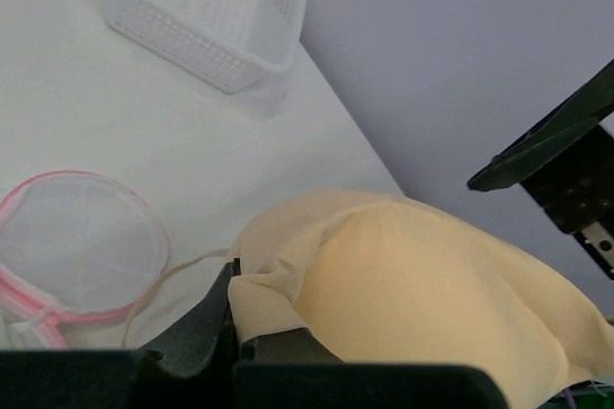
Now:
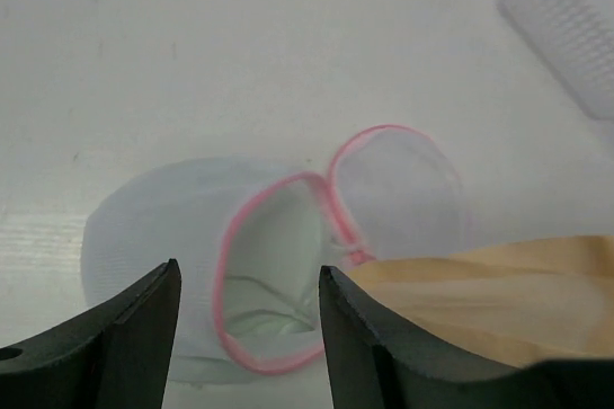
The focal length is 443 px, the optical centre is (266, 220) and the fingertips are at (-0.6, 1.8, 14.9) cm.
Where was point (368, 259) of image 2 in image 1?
[66, 315]
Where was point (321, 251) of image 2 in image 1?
out of view
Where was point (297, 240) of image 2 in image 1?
out of view
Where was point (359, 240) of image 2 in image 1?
[47, 303]
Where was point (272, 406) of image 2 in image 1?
out of view
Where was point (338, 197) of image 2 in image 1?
[7, 273]
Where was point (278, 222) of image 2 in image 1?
out of view
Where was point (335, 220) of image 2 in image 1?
[13, 296]
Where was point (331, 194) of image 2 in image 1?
out of view
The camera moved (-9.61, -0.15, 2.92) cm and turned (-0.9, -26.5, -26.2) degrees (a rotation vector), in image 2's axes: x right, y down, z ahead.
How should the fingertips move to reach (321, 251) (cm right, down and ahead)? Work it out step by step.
Same point in image 1: out of view, so can't triangulate
Depth by eye ≈ 33.9 cm
Right of the camera = (x - centre x) * depth / focal length = (321 - 266) * 33.9 / 443 = 4.2 cm
Down from the camera = (y - centre y) * depth / focal length = (251 - 220) * 33.9 / 443 = 2.4 cm
From the fingertips = (right, down, depth) - fingertips = (4.2, 2.4, 33.9) - (-0.6, 1.8, 14.9) = (4.8, 0.6, 19.0) cm
Would the fingertips close on that exact spot? no
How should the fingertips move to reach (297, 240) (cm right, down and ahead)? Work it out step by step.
Same point in image 1: out of view, so can't triangulate
Depth by eye ≈ 33.2 cm
Right of the camera = (x - centre x) * depth / focal length = (297 - 266) * 33.2 / 443 = 2.3 cm
Down from the camera = (y - centre y) * depth / focal length = (240 - 220) * 33.2 / 443 = 1.5 cm
From the fingertips = (right, down, depth) - fingertips = (2.3, 1.5, 33.2) - (-0.6, 1.8, 14.9) = (2.9, -0.3, 18.3) cm
Would the fingertips close on that exact spot? no
